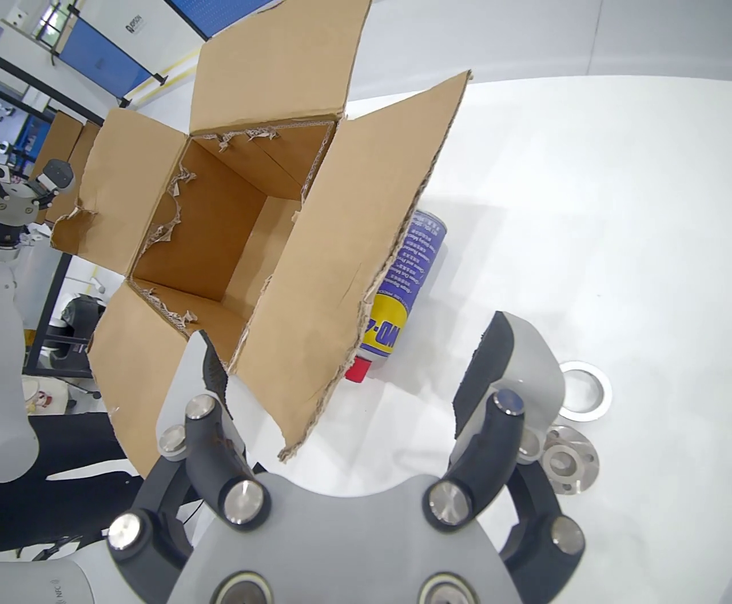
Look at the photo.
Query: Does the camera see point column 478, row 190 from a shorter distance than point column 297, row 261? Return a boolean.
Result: false
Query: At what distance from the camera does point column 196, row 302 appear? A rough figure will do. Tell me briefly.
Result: Its depth is about 42 centimeters.
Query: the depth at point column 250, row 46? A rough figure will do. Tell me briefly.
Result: It's about 29 centimeters away.
